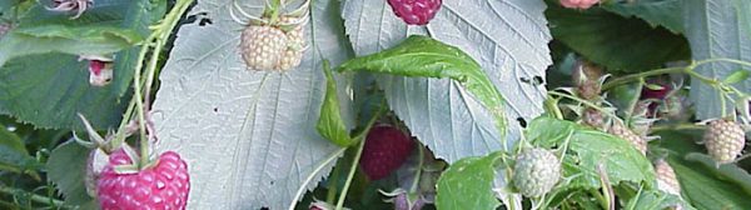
I'd like to know the distance between the thin green stem at <140, 118> and the berry stem at <640, 76>.
a: 8.1 in
b: 15.8 in
c: 4.1 in
a
Which is farther from the spot the photo was taken from, the green foliage at <433, 66> or the berry stem at <640, 76>?
a: the green foliage
b: the berry stem
b
Which lies at the greater depth: the ripe red raspberry at <384, 151> or the thin green stem at <140, 118>?
a: the ripe red raspberry
b: the thin green stem
a
What distance is pixel <331, 19> from the camera at?
a: 26.5 in
b: 43.6 in
c: 71.7 in
a
How far into the scene is pixel <600, 55>, counting from the camera?
a: 17.4 in
b: 30.0 in
b
What's the z-distance of pixel <636, 121> from the camera?
a: 27.6 in
b: 15.8 in
a
Estimate, in the real 3D scene, the distance from the ripe red raspberry at <384, 151> to the green foliage at <433, 66>.
a: 3.7 in
b: 5.2 in
a
